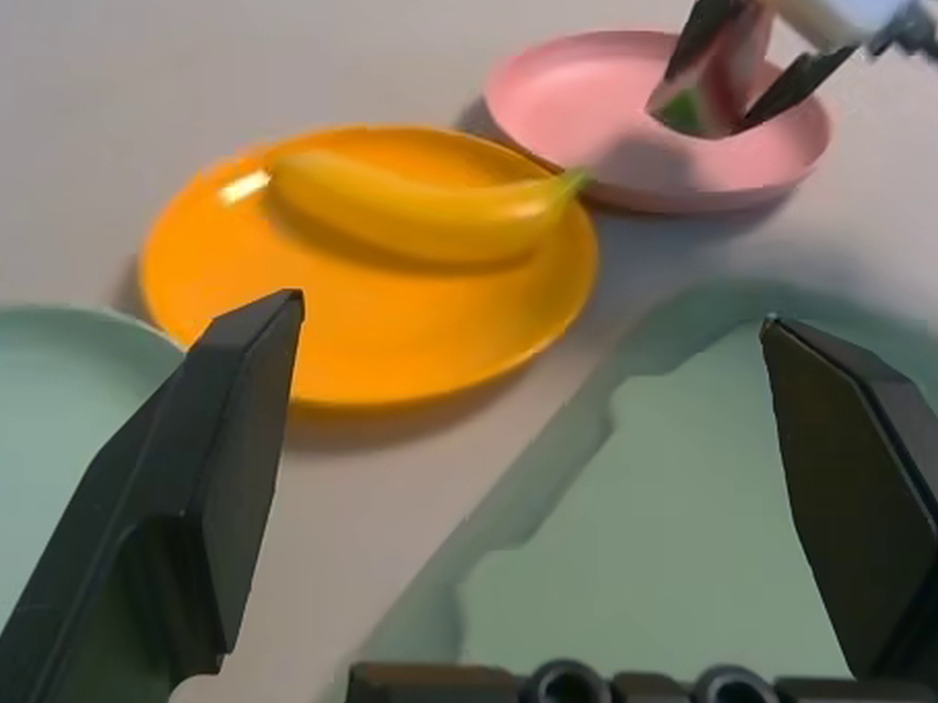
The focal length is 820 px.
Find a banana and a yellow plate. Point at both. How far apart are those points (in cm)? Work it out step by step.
Banana: at (413, 219), depth ≈ 37.3 cm
Yellow plate: at (398, 332), depth ≈ 34.5 cm
Offset in the image plane ≈ 5.1 cm
Depth offset = 37.3 − 34.5 = 2.8 cm
Distance = √(offset in the image plane² + depth offset²) = √(5.1² + 2.8²) = 5.8 cm
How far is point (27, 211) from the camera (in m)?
0.409
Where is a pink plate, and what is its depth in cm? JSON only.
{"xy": [563, 99], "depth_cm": 49.6}
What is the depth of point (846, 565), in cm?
9.7
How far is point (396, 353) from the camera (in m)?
0.334
